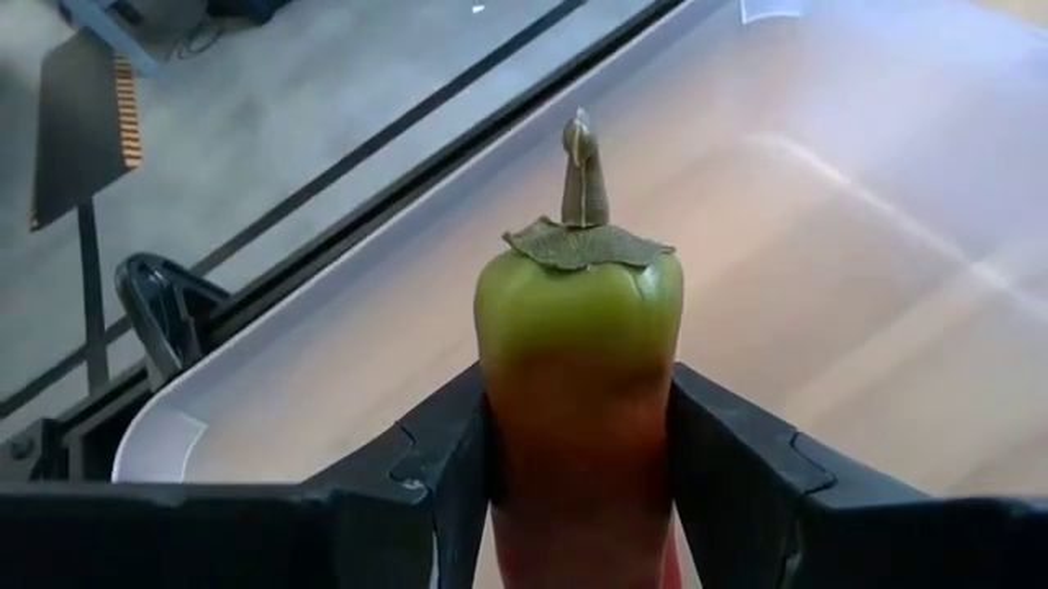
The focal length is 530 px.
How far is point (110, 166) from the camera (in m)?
2.108
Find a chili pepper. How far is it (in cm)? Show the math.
Position in the image: (577, 360)
Opposite edges: (480, 353), (675, 353)
Size in the image = 675 - 480 = 195 px
Actual size ≈ 3.3 cm
Distance from the camera = focal length · actual size / size in the image = 530 · 3.3 / 195 = 9.0 cm
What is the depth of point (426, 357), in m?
0.200
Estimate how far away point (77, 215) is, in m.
2.017
